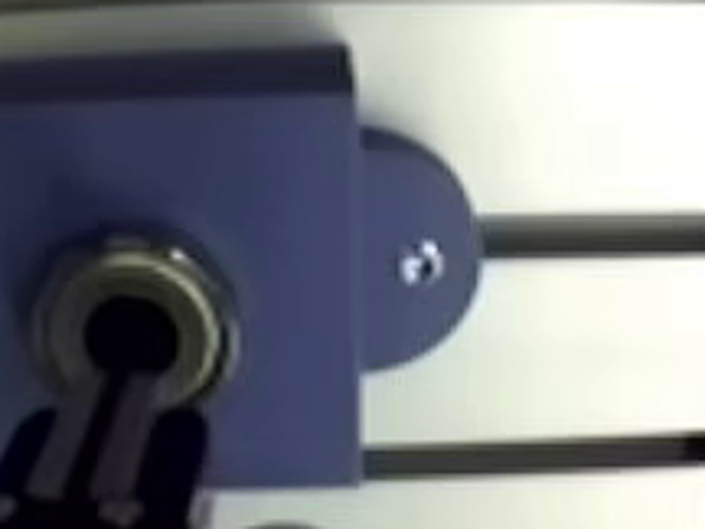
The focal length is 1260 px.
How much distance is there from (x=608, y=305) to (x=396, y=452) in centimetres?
5.5

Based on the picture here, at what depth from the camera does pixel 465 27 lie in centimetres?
21.2

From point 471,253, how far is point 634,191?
3.3 centimetres

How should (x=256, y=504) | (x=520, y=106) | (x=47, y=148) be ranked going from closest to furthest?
1. (x=47, y=148)
2. (x=520, y=106)
3. (x=256, y=504)

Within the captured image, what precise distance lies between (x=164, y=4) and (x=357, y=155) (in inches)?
1.76

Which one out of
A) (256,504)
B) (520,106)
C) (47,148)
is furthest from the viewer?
(256,504)

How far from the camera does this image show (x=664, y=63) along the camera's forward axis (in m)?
0.216

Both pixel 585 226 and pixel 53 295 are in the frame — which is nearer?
pixel 53 295

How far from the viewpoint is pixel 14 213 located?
198 millimetres

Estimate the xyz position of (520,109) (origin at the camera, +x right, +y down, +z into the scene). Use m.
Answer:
(0.030, -0.027, 0.220)

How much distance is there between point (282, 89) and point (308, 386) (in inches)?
2.04

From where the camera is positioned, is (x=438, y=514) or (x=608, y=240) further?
(x=438, y=514)

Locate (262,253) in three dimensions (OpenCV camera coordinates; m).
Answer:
(-0.014, -0.002, 0.202)

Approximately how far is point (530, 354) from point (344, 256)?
0.185 ft

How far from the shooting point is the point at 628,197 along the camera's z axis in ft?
0.746

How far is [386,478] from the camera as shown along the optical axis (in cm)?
25.5

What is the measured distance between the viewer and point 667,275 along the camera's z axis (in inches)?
9.24

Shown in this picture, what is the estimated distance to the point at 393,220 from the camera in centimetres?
21.7

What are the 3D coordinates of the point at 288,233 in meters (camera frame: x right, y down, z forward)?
(-0.010, -0.005, 0.201)

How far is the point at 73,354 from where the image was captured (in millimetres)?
199

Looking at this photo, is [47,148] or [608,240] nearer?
[47,148]

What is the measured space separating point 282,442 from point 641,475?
0.274 ft

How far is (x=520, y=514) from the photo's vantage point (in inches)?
10.24
